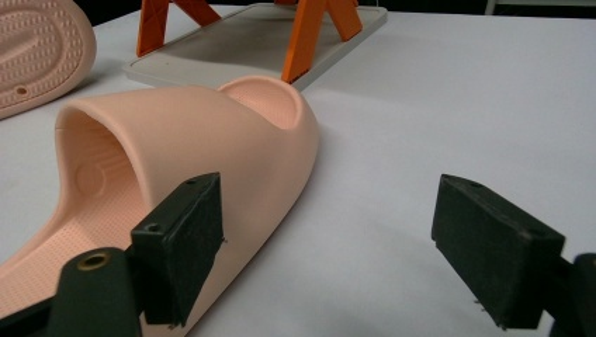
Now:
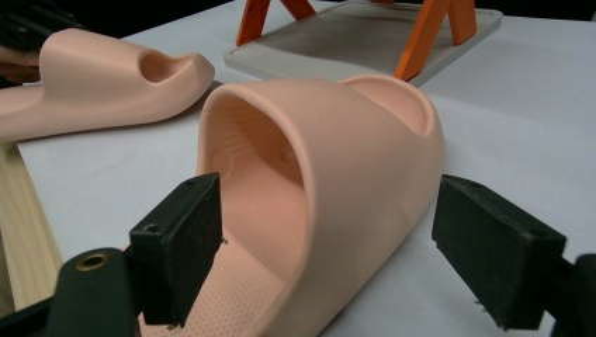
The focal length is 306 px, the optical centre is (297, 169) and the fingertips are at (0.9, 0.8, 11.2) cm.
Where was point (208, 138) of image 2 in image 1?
[68, 155]
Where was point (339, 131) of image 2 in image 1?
[187, 135]
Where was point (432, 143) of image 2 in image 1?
[300, 137]
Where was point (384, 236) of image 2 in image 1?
[253, 227]
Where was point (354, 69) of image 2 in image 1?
[252, 71]
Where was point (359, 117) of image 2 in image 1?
[214, 119]
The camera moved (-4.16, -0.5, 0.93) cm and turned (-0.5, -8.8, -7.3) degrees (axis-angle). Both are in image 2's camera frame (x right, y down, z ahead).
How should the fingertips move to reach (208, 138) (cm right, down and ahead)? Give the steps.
In image 1: (68, 155)
Lens distortion: small
Corrected for the turn = (68, 155) rotated by (0.5, 8.8, 7.3) degrees = (137, 130)
Shift in x = 137 - 208 = -71 px
Pixels from centre = 137 - 297 = -160 px
Depth = (focal length × move right - pixels from centre × move ahead) / shift = (306 × (-4.16) - (-160) × 0.93) / (-71) = (-1272.96 - (-148.8)) / (-71) = -1124.16 / (-71) = 15.8 cm
Right of the camera = (x - centre x) × depth / focal length = (208 - 297) × 15.8 / 306 = -4.6 cm
Down from the camera = (y - centre y) × depth / focal length = (138 - 169) × 15.8 / 306 = -1.6 cm
From the fingertips = (right, down, depth) - fingertips = (-4.6, -1.6, 15.8) - (0.9, 0.8, 11.2) = (-5.5, -2.4, 4.6) cm
Is that point where the fingertips would close? no
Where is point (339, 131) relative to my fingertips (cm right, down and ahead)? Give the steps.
In image 1: (187, 135)
Lens distortion: small
Corrected for the turn = (187, 135) rotated by (0.5, 8.8, 7.3) degrees = (243, 123)
Shift in x = 243 - 339 = -96 px
Pixels from centre = 243 - 297 = -54 px
Depth = (focal length × move right - pixels from centre × move ahead) / shift = (306 × (-4.16) - (-54) × 0.93) / (-96) = (-1272.96 - (-50.22)) / (-96) = -1222.74 / (-96) = 12.7 cm
Right of the camera = (x - centre x) × depth / focal length = (339 - 297) × 12.7 / 306 = 1.7 cm
Down from the camera = (y - centre y) × depth / focal length = (131 - 169) × 12.7 / 306 = -1.6 cm
From the fingertips = (right, down, depth) - fingertips = (1.7, -1.6, 12.7) - (0.9, 0.8, 11.2) = (0.8, -2.4, 1.5) cm
Is that point where the fingertips would close? no
